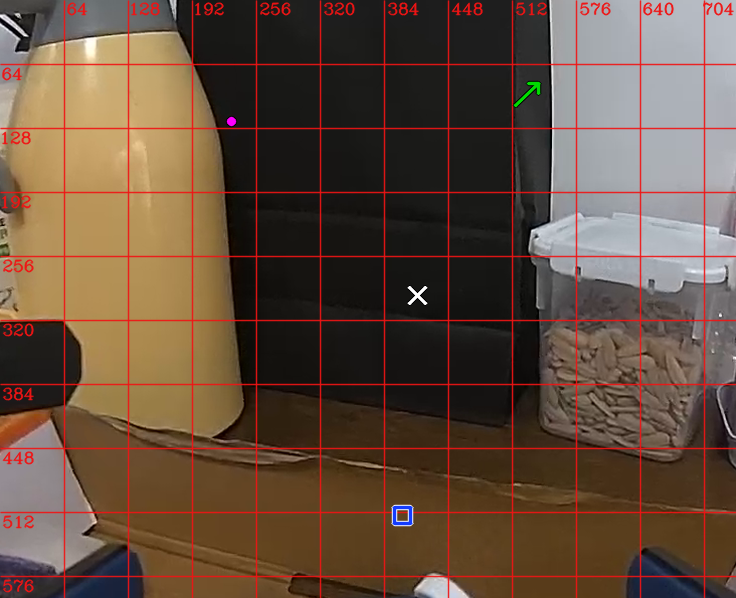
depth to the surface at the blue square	29.1 cm.
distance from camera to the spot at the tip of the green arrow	44.9 cm.
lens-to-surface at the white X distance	47.8 cm.
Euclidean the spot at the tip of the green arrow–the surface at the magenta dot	21.2 cm.
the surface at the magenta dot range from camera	51.4 cm.
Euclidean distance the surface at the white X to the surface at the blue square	20.7 cm.
